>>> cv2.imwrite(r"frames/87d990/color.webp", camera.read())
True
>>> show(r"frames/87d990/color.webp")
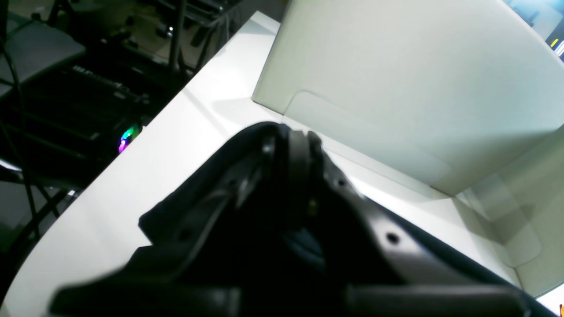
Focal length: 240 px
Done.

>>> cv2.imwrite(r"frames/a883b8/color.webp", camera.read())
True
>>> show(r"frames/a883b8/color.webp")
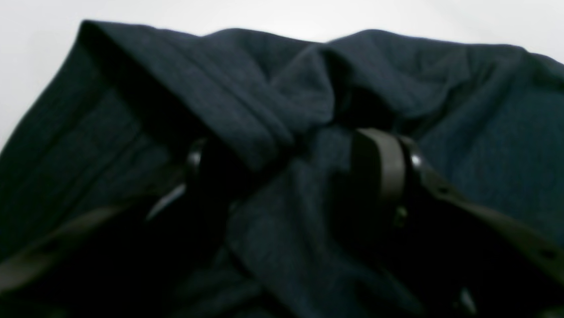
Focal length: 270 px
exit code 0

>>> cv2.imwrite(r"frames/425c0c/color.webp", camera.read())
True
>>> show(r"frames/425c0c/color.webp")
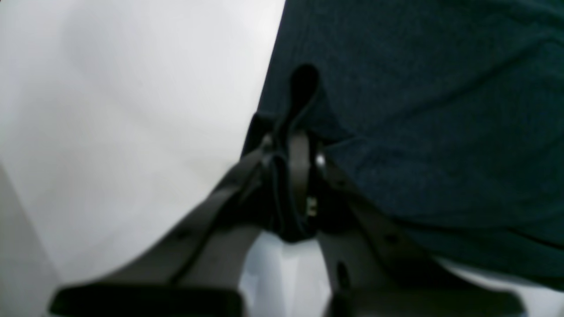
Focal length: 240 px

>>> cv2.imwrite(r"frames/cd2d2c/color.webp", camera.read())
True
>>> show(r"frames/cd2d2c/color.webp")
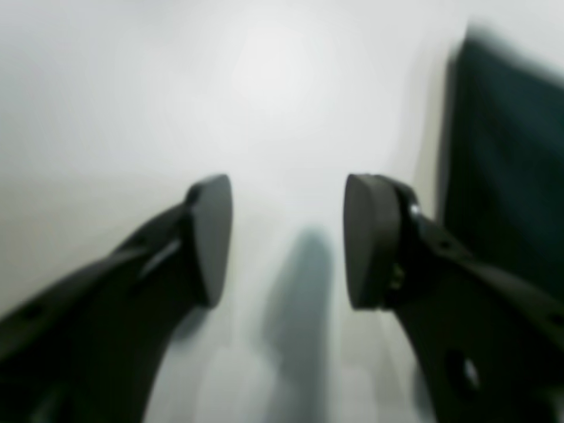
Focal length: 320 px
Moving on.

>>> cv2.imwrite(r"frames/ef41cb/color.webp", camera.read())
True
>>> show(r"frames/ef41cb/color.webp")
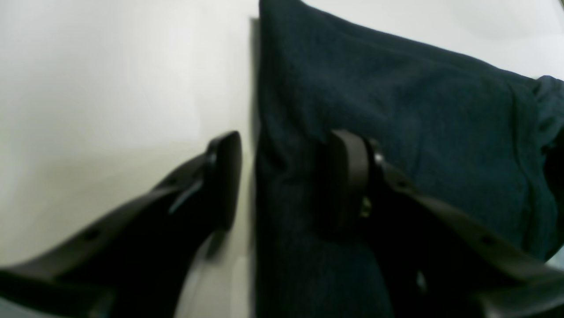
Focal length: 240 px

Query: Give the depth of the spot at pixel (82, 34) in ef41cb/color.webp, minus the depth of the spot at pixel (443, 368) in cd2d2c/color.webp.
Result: 2.4 cm.
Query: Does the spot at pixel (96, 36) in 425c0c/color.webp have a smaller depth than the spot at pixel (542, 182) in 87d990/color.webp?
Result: Yep.
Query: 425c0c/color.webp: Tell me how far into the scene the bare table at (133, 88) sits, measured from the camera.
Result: About 17.2 cm.
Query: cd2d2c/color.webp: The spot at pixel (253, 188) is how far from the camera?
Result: About 12.3 cm.
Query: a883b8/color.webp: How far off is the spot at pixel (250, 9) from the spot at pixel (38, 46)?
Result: About 10.1 cm.
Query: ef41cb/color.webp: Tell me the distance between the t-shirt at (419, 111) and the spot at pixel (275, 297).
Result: About 13.6 cm.
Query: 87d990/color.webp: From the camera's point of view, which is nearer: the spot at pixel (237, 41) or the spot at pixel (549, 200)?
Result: The spot at pixel (549, 200).
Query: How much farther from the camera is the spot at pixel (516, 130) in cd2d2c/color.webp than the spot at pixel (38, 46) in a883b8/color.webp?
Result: 4.2 cm.
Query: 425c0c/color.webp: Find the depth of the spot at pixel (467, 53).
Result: About 17.8 cm.
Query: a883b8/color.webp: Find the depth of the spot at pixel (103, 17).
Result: About 13.7 cm.
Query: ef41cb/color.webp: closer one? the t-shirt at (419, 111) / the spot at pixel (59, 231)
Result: The spot at pixel (59, 231).
